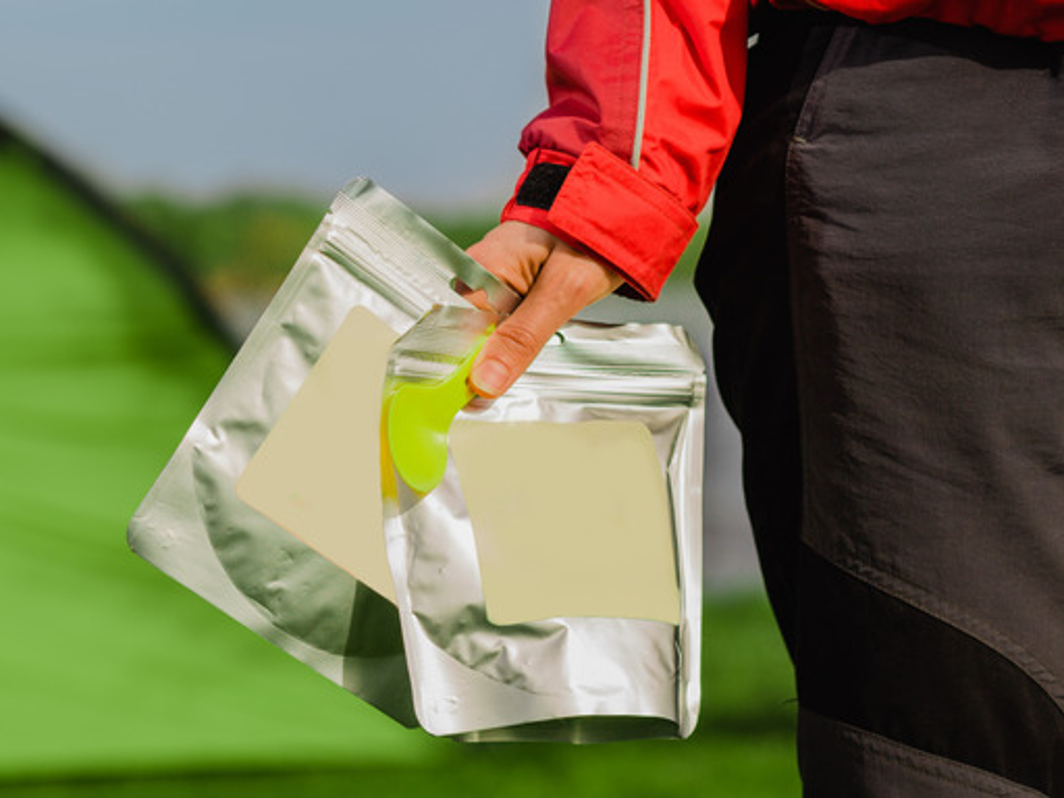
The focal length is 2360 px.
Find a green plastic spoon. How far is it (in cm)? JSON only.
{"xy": [427, 424], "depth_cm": 125.1}
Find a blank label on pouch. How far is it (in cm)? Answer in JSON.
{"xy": [331, 456], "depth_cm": 126.0}
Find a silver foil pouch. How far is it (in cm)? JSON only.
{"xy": [312, 449], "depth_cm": 125.9}
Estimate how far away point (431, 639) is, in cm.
126.1
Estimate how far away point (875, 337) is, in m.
1.19
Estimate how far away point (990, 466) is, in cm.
116.8
